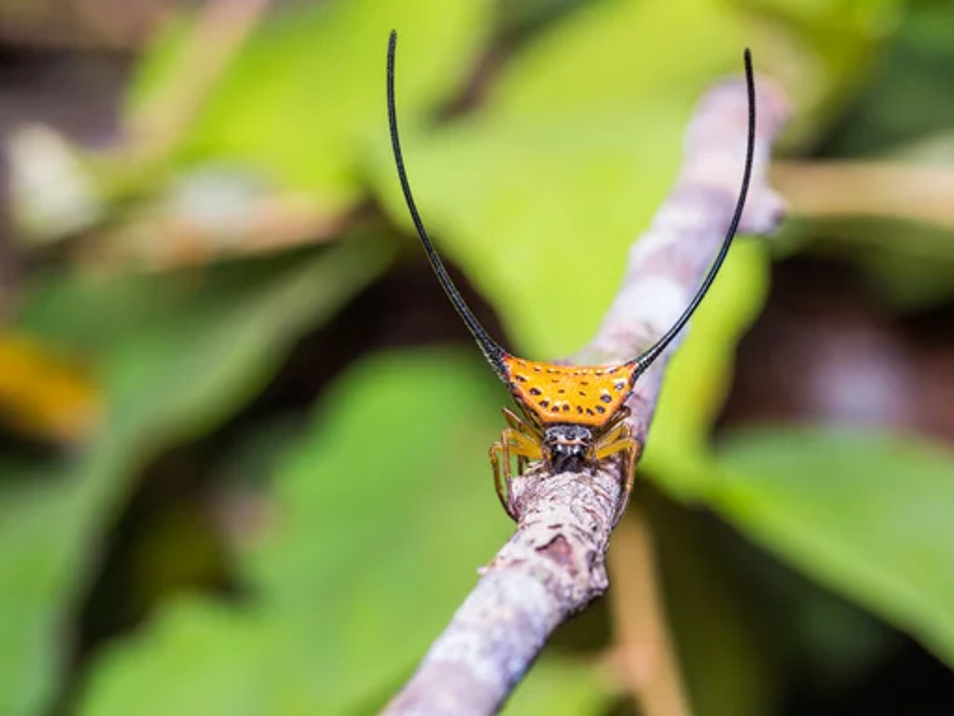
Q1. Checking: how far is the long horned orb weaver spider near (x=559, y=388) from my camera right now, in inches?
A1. 4.9 in.

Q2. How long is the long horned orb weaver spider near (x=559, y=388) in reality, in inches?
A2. 1.3 in.

